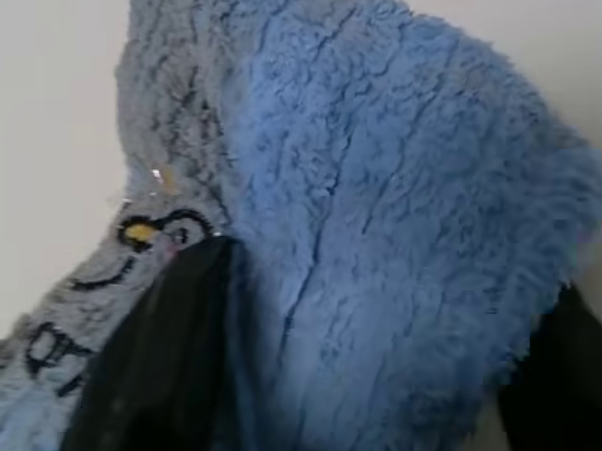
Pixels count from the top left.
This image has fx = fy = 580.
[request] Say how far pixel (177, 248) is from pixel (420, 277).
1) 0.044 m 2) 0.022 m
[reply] 1
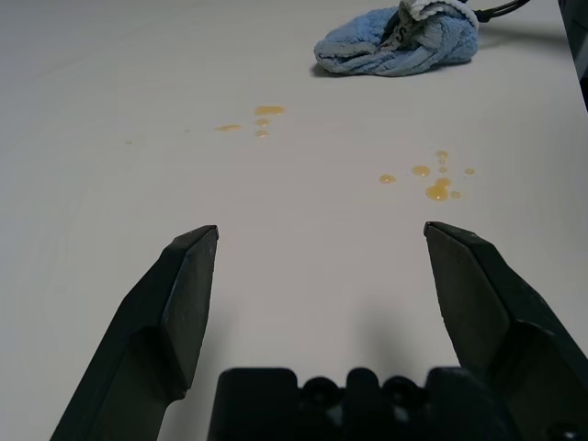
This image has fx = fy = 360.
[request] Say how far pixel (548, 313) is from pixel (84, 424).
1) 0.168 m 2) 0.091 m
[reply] 2
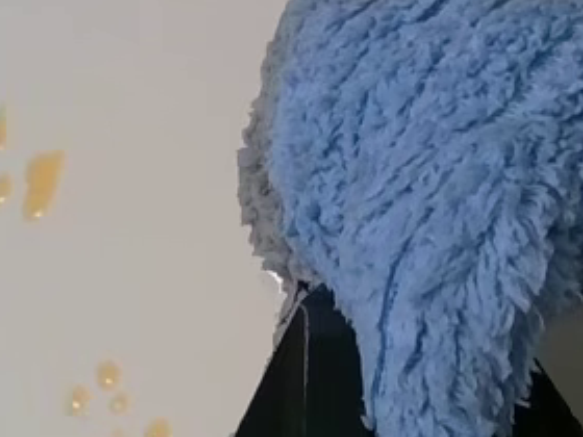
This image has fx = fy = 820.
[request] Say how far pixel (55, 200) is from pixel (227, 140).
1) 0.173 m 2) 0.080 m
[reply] 2
